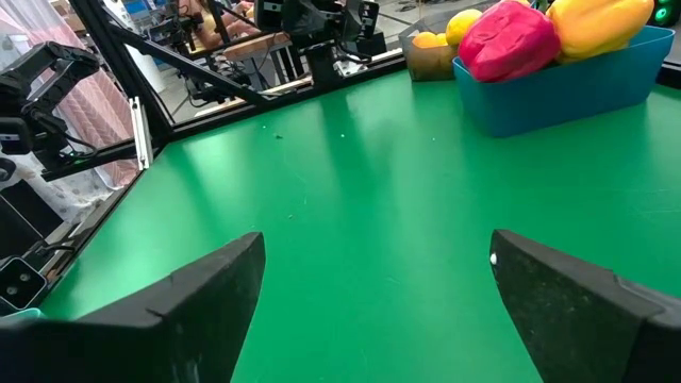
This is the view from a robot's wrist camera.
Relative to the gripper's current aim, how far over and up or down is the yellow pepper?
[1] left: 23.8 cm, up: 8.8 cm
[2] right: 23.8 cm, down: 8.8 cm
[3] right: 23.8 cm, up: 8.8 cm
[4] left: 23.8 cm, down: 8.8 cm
[3]
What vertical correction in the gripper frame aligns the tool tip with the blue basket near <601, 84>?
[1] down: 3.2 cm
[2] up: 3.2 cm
[2]
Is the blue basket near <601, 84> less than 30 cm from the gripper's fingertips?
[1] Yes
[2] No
[2]
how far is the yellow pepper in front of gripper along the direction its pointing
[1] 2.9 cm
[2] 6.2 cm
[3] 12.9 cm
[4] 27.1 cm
[4]
